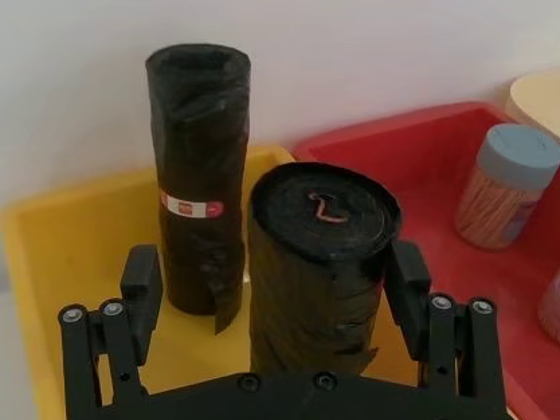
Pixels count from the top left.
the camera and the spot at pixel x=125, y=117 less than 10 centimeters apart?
no
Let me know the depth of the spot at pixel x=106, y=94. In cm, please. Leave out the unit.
30.1
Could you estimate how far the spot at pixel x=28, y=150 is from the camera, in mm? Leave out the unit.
302
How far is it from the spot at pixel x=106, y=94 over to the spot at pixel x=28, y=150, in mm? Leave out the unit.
57
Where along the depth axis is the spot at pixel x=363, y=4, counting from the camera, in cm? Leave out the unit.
33.5
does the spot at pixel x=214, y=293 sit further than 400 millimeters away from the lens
no
